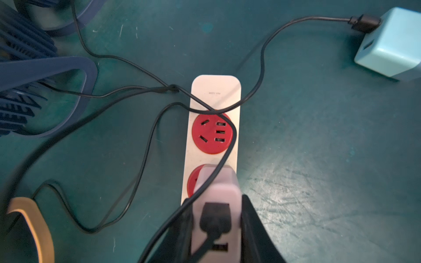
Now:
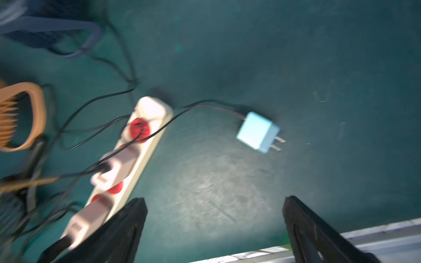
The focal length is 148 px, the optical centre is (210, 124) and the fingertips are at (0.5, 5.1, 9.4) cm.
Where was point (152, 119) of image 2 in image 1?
[226, 98]
